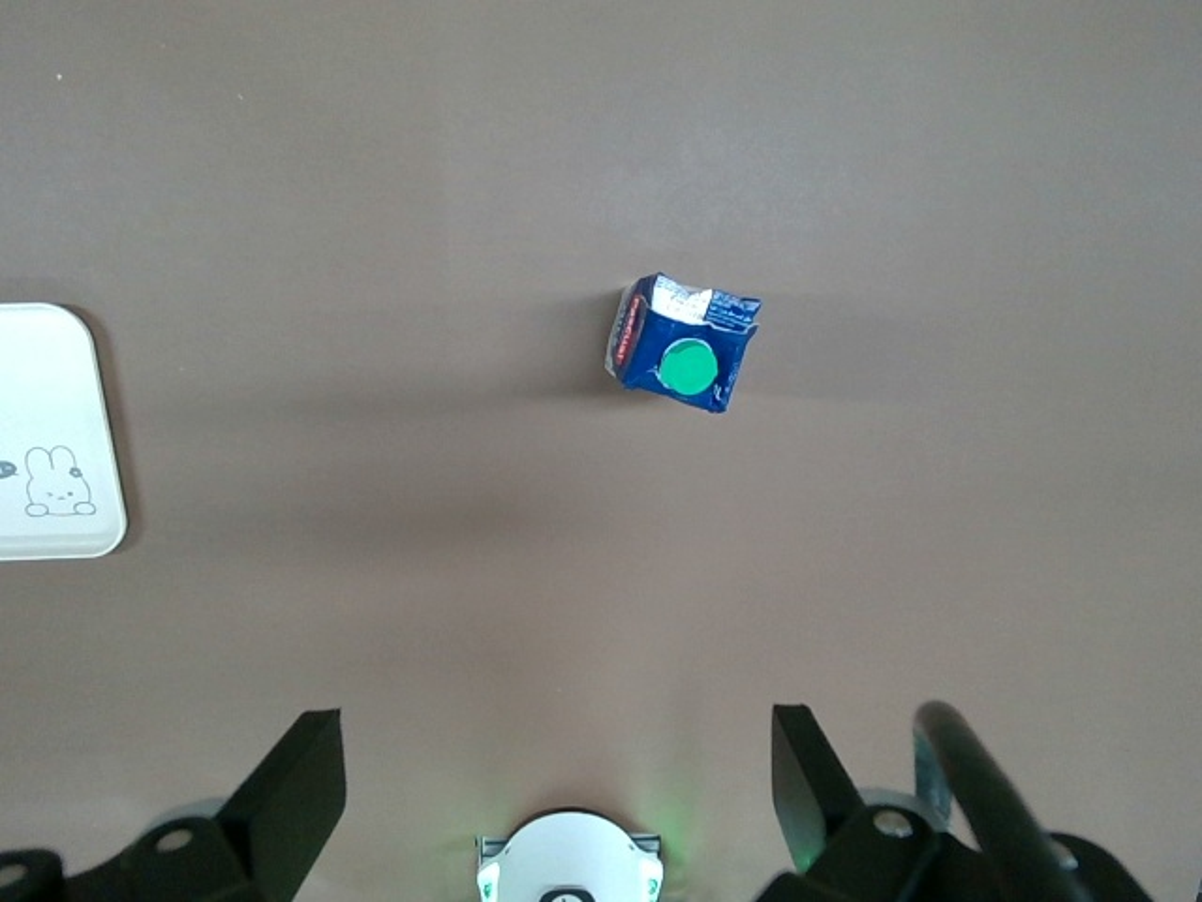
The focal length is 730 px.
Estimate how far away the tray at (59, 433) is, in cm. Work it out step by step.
True size ≈ 22.2 cm
Edge pixels: (64, 307), (64, 559)
Apparent size = 559 - 307 = 252 px
Depth = focal length * true size / apparent size = 730 * 22.2 / 252 = 64.3 cm
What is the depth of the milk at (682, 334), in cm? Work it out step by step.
True size ≈ 6.2 cm
Edge pixels: (666, 393), (696, 288)
Apparent size = sqrt((696 - 666)^2 + (393 - 288)^2) = 109 px
Depth = focal length * true size / apparent size = 730 * 6.2 / 109 = 41.5 cm
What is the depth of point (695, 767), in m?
0.722
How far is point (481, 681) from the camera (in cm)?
69.1
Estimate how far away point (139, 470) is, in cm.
62.9
